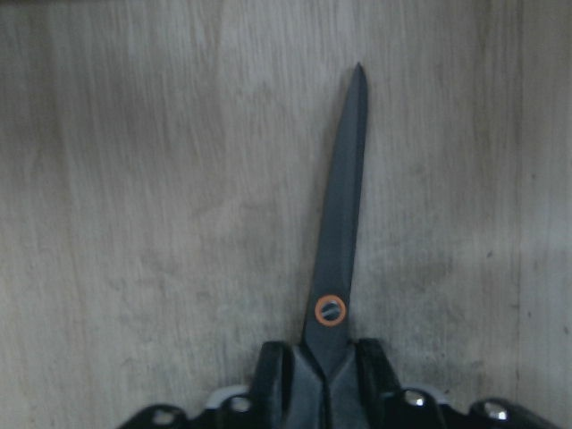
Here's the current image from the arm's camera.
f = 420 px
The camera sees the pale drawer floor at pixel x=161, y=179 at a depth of 13.9 centimetres.
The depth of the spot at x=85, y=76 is 13.3 centimetres.
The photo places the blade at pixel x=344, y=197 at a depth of 13.7 centimetres.
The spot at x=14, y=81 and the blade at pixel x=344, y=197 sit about 11.2 centimetres from each other.
